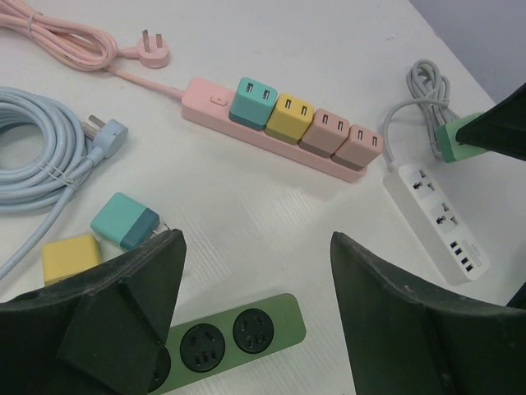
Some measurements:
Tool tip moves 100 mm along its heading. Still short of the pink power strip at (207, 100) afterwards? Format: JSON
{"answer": true}
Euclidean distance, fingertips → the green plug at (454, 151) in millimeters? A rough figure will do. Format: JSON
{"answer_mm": 275}
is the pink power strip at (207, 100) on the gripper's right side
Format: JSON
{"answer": false}
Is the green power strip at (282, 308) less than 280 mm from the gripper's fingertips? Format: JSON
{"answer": true}
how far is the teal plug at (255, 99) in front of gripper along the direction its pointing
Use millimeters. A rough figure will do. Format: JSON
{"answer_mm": 196}
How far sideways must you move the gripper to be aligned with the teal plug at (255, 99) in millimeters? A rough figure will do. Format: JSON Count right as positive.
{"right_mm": -9}
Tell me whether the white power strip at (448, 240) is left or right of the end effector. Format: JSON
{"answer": "right"}
